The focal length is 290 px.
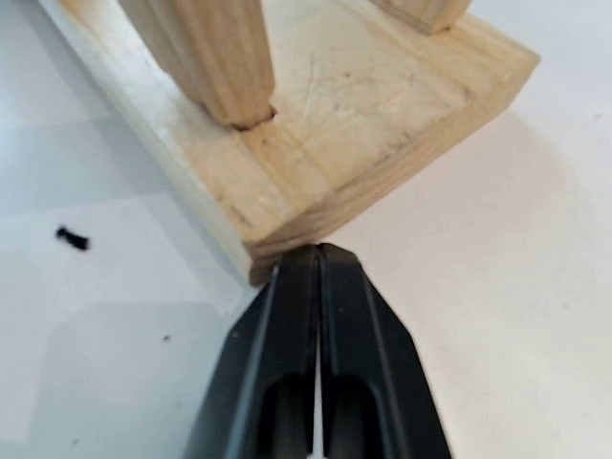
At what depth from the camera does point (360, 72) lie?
0.10 m

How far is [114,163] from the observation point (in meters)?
0.10

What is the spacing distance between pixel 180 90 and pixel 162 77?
0.037 ft

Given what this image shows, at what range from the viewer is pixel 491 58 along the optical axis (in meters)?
0.11

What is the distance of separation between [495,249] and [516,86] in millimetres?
69

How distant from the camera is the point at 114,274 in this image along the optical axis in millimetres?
89

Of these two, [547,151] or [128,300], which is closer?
[128,300]

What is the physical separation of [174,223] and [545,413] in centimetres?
12.6

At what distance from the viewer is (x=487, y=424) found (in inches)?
3.19

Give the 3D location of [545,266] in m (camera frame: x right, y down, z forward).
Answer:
(0.081, 0.008, 0.101)

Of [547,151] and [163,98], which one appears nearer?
[163,98]

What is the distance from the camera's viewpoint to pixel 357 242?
98 millimetres

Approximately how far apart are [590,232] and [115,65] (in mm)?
176

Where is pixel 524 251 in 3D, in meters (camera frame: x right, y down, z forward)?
(0.075, 0.003, 0.103)

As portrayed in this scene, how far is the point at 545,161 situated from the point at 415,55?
68 mm

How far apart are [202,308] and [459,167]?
0.10m

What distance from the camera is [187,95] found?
8.5 centimetres

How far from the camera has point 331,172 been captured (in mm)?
80

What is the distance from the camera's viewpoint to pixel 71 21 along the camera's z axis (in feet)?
0.34

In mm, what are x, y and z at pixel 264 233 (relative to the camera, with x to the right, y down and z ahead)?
(-12, -2, 72)
